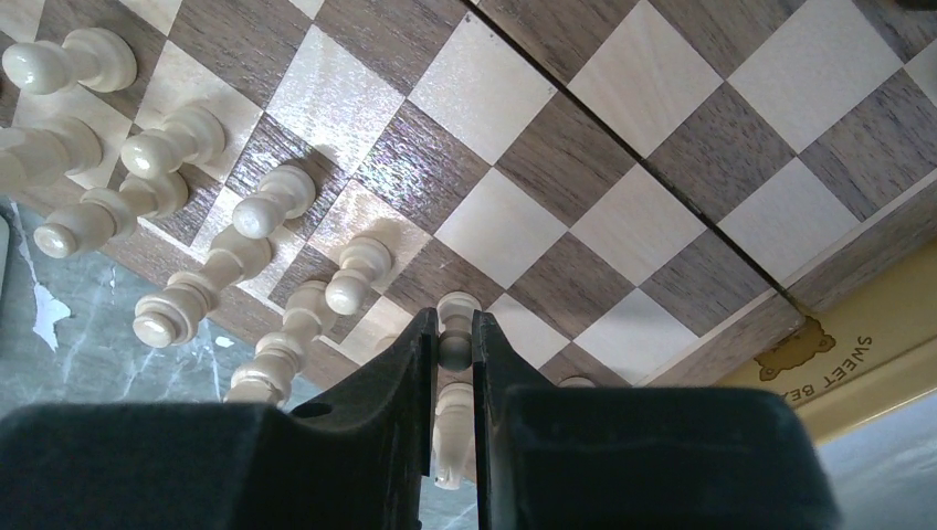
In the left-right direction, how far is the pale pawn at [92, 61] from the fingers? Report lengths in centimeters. Left: 9.5 centimeters
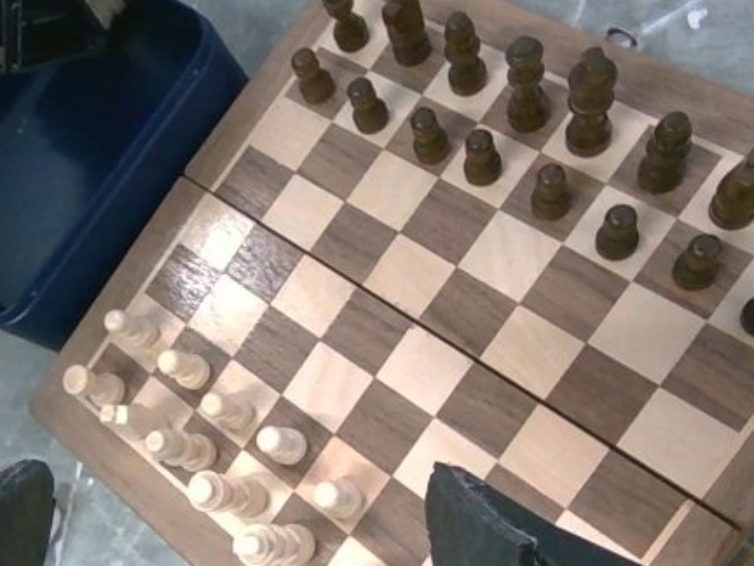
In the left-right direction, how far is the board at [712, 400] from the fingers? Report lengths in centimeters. Right: 16.8 centimeters
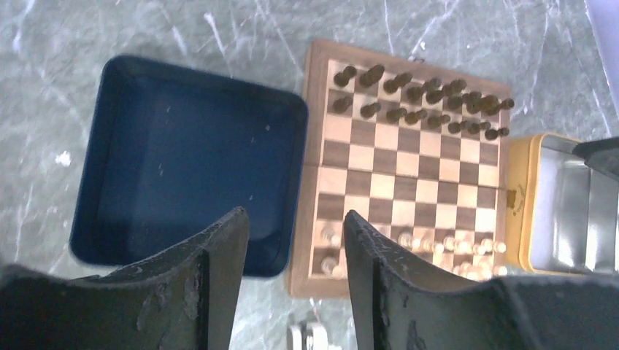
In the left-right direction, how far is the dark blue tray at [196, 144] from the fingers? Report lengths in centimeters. Left: 11.4 centimeters
